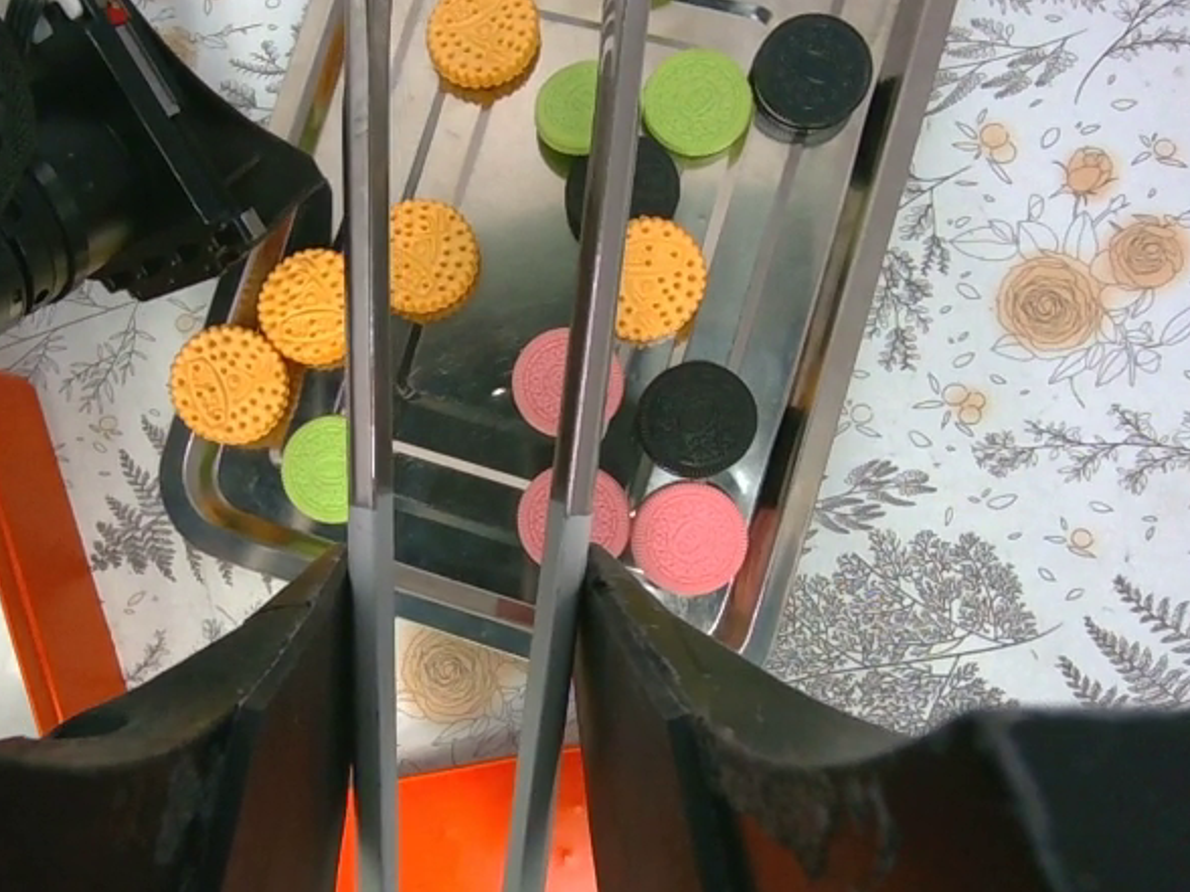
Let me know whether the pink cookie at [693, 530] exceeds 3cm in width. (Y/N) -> Y.
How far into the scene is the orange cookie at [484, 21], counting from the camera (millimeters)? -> 374
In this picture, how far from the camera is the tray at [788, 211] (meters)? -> 0.359
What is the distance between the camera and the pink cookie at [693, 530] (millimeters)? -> 346
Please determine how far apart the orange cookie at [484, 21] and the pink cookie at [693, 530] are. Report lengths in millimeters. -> 233
